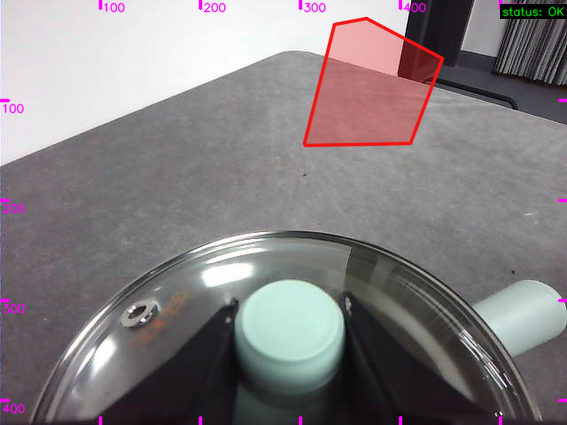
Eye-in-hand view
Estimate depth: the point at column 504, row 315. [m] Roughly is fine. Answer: 0.20
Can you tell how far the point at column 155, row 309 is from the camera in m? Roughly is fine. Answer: 0.16
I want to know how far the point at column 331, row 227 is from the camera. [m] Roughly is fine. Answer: 0.42
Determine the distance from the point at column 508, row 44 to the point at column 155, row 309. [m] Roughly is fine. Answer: 3.34
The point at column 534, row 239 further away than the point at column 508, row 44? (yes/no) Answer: No
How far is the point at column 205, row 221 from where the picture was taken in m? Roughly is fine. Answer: 0.42
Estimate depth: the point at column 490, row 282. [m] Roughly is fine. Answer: 0.37
